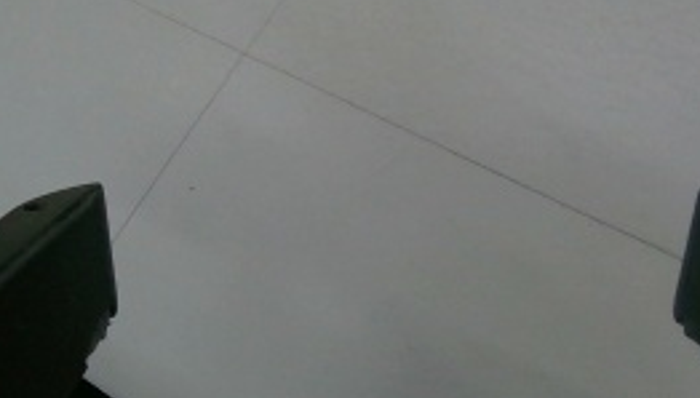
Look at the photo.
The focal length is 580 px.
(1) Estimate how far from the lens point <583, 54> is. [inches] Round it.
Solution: 7 inches
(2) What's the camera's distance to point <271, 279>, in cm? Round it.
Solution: 17 centimetres
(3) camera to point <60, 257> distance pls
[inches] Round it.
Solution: 3 inches
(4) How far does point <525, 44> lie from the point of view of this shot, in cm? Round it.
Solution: 19 centimetres
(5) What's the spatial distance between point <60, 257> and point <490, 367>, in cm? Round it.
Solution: 12 centimetres
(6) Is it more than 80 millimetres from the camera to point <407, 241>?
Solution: yes
